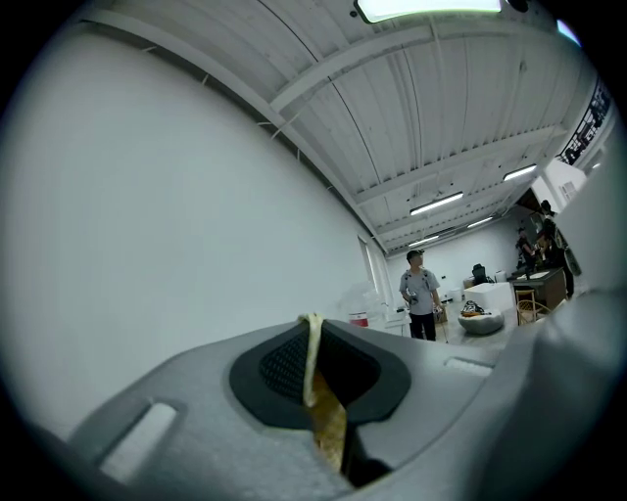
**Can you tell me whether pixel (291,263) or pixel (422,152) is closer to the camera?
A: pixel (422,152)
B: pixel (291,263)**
B

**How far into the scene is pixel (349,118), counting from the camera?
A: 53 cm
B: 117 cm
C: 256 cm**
B

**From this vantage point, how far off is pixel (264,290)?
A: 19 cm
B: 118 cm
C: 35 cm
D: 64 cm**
D

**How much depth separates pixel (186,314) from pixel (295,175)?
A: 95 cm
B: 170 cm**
A

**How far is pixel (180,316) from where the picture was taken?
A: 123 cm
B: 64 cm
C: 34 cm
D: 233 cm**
C

